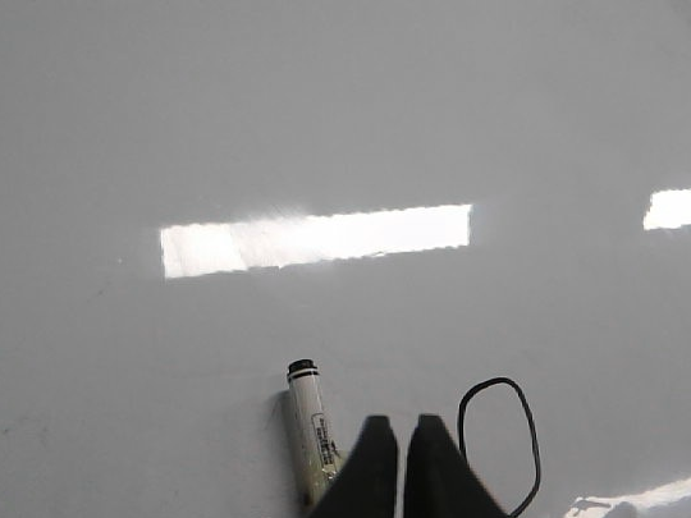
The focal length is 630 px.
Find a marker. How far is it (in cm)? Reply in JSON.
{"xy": [317, 459], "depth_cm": 29.2}
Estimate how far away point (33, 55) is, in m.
0.350
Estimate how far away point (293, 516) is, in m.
0.296
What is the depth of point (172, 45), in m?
0.384
